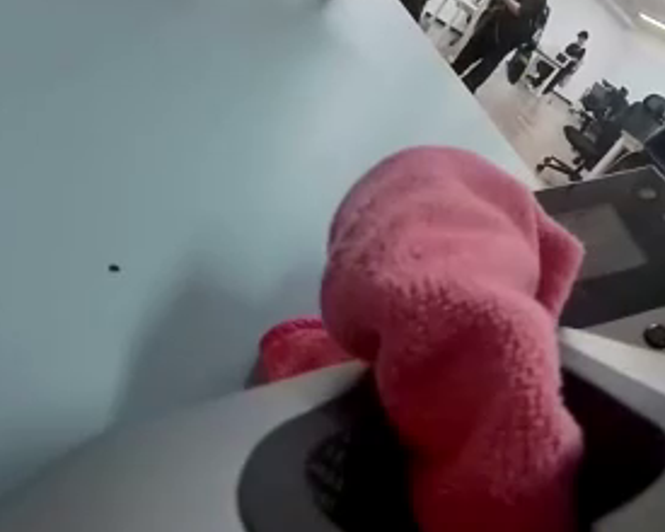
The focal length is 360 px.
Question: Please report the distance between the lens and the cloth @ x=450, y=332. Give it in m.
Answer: 0.071

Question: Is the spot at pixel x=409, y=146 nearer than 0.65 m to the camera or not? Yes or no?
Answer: Yes.

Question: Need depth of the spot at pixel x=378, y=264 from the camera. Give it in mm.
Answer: 85

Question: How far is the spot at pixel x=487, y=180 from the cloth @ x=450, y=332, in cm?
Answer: 4.8

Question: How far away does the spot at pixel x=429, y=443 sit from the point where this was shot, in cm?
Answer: 8.0

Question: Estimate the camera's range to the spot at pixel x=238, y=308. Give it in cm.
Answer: 13.9

